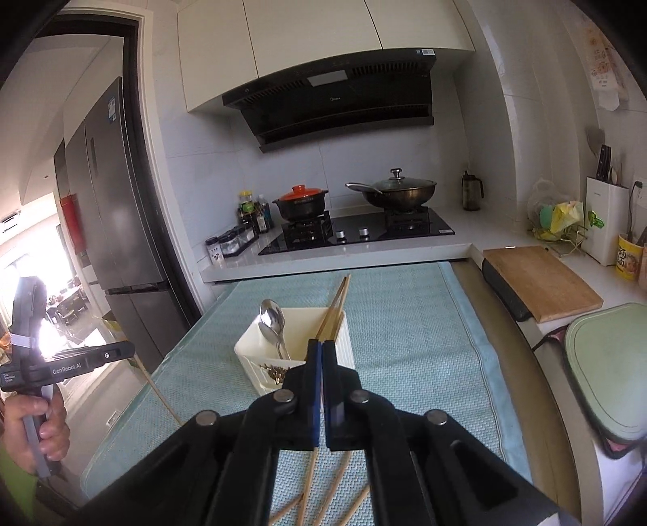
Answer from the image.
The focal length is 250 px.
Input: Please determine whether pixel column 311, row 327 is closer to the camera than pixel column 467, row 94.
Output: yes
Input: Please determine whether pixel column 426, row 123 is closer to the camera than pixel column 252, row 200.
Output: yes
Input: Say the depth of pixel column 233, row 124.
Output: 1195 millimetres
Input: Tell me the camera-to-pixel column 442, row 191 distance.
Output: 1137 millimetres
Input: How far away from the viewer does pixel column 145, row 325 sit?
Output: 1203 millimetres
